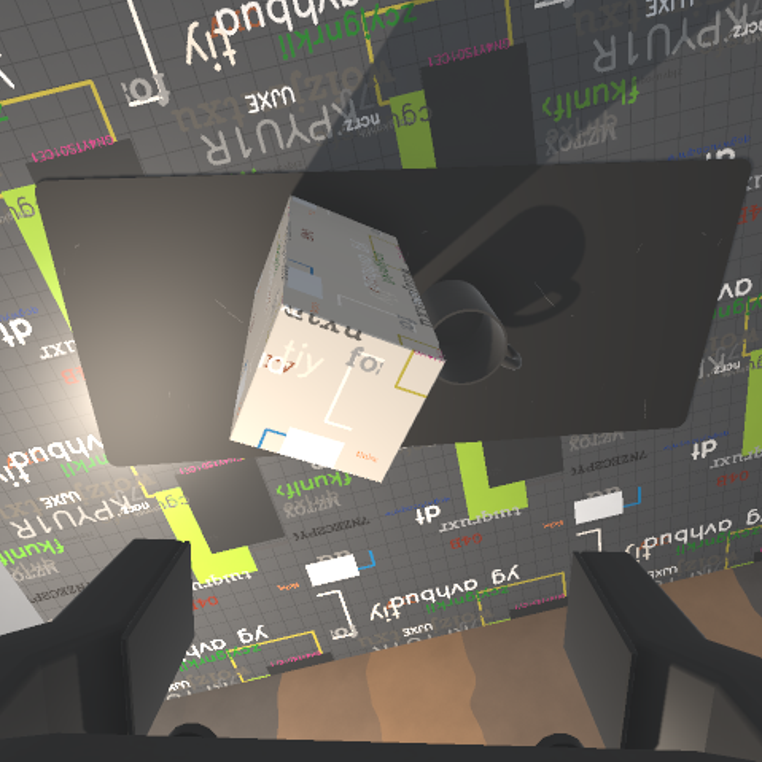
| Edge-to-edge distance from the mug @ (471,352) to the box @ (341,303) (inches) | 1.6 in |
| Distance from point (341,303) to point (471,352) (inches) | 9.8 in |
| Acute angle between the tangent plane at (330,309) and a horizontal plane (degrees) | 90 degrees |
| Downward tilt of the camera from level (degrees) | 60 degrees |
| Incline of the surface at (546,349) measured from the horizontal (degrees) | 0 degrees |
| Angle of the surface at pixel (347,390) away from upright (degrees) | 90 degrees |
